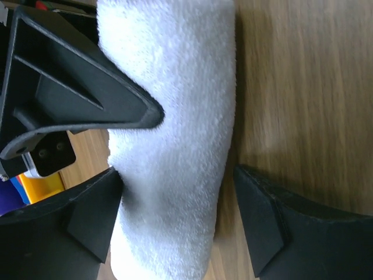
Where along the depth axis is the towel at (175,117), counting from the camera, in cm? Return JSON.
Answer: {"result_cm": 11.2}
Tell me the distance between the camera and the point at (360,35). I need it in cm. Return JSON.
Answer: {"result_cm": 8.9}
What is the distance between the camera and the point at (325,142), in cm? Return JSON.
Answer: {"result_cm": 10.9}
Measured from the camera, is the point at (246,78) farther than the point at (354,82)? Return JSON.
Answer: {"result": true}
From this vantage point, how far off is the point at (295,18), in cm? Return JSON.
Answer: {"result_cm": 10.2}
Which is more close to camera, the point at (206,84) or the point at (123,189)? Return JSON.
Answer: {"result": "point at (206,84)"}
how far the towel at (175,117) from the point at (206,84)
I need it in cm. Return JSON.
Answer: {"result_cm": 2.1}
